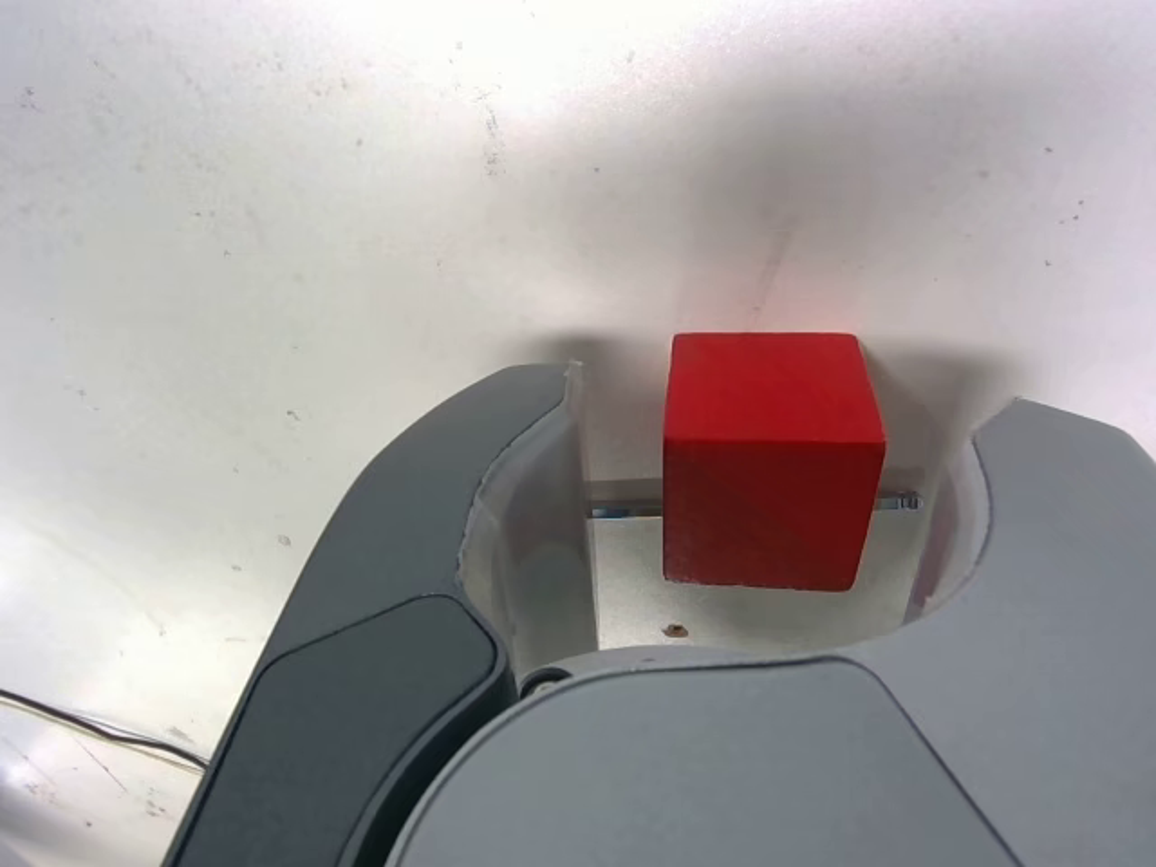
- Measure the width of the red cube at pixel (772,434) from the image. Use a full sentence.
- A gripper closing on the red cube at pixel (772,434) needs an opening of about 1.5 inches.
- Checking: how far is the red cube at pixel (772,434) from my camera right now? Use a full sentence.
- The depth at the red cube at pixel (772,434) is 4.9 inches.
